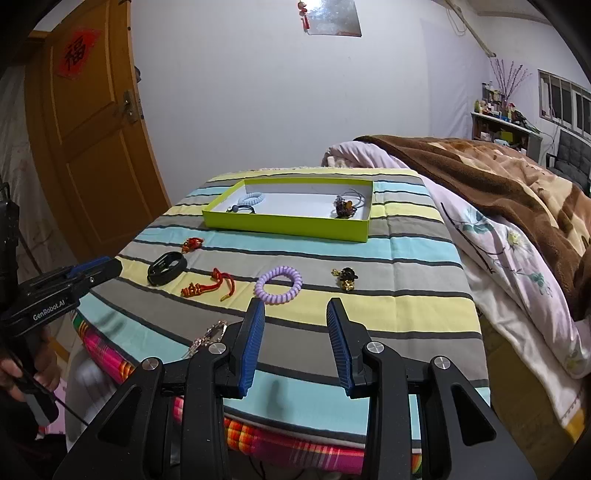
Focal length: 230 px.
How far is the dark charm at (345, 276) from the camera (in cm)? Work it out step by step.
Real size ~ 2.5 cm
Edges: (341, 269), (353, 289)
Size in the image = sqrt((353 - 341)**2 + (289 - 269)**2) = 23 px
Distance from the camera = focal length * real size / size in the image = 230 * 2.5 / 23 = 25.0 cm
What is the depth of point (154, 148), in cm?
118.0
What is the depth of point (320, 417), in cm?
13.1
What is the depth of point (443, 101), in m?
1.330
